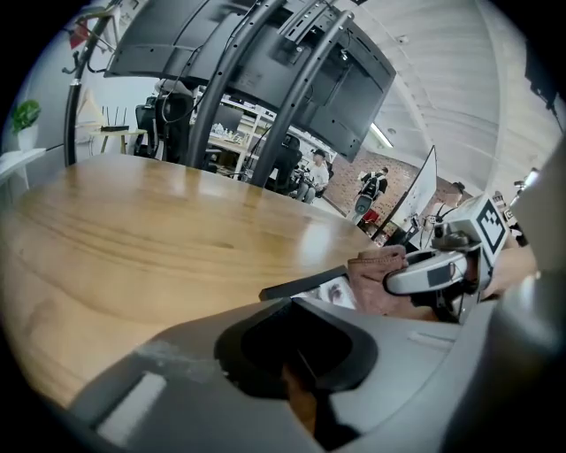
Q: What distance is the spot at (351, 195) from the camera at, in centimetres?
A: 374.6
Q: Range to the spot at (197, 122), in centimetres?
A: 25.3
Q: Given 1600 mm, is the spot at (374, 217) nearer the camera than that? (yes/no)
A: No.
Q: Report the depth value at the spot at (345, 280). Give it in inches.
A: 7.1
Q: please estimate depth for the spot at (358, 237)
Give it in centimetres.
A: 43.5
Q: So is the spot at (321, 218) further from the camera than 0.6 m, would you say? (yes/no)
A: No.
